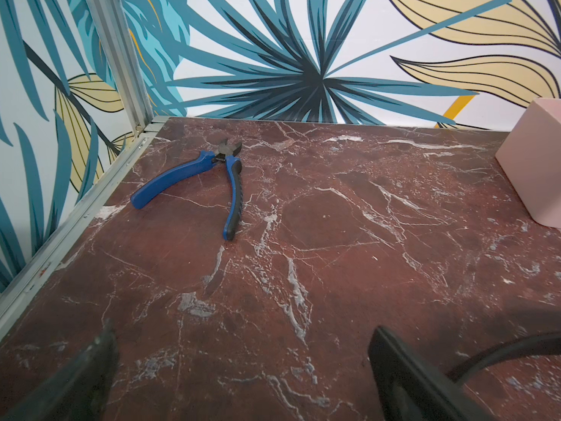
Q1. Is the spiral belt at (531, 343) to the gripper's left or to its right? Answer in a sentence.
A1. To reach the spiral belt at (531, 343), the hand has to go right.

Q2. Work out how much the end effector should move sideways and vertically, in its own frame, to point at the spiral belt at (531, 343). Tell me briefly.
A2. It's 19.5 cm right and 7.6 cm down.

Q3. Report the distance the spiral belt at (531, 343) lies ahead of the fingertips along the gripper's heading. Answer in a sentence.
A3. The forward offset of the spiral belt at (531, 343) from the gripper's fingertips along the gripper's axis is 4.8 cm.

